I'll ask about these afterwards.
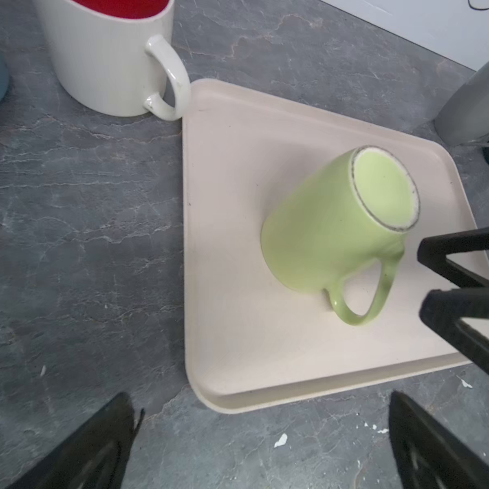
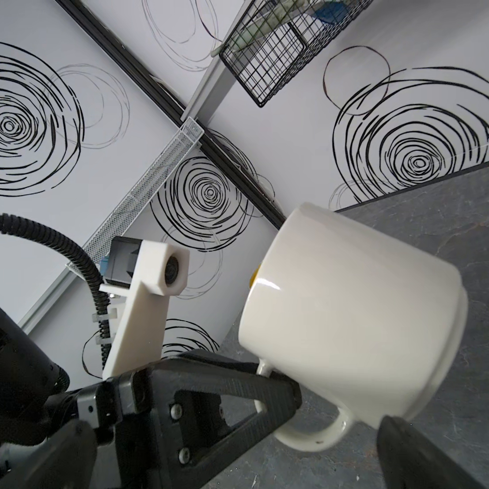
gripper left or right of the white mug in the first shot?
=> Right
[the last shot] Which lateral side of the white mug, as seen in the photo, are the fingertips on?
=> Left
